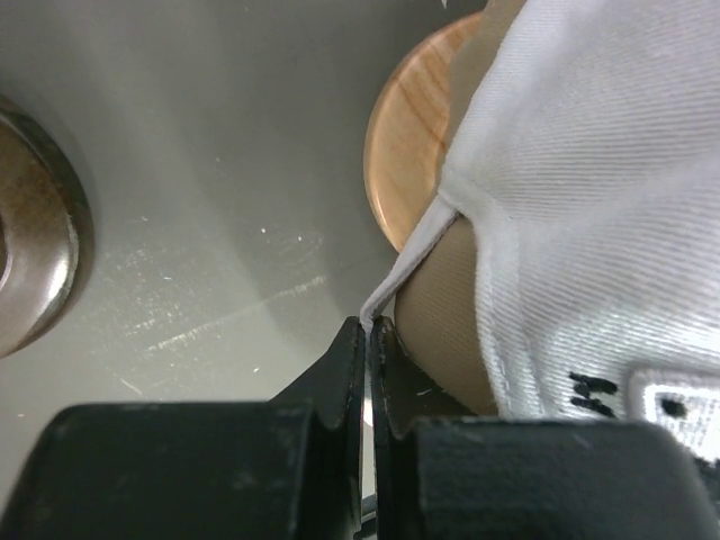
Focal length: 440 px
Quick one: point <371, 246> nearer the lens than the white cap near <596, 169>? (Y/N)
N
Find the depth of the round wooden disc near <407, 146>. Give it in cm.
Around 23.6 cm.
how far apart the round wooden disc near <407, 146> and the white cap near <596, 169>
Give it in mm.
Roughly 164 mm in a straight line.
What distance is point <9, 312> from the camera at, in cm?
I'd say 22.1 cm.
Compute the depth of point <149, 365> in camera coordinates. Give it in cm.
It's 26.8 cm away.
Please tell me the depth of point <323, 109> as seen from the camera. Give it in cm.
I'd estimate 23.4 cm.
